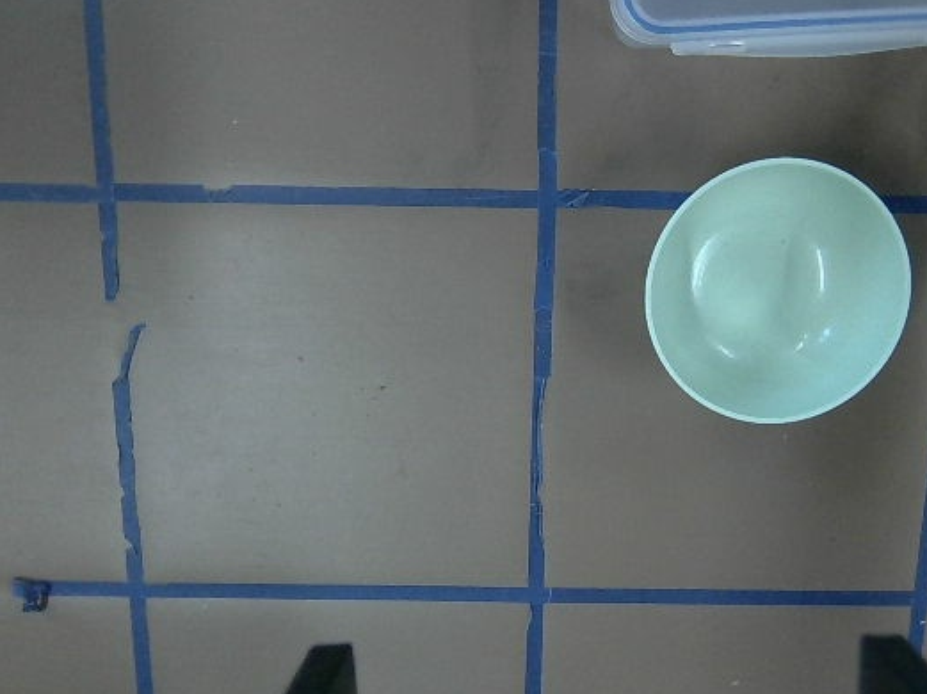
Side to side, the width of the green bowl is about 13 cm.
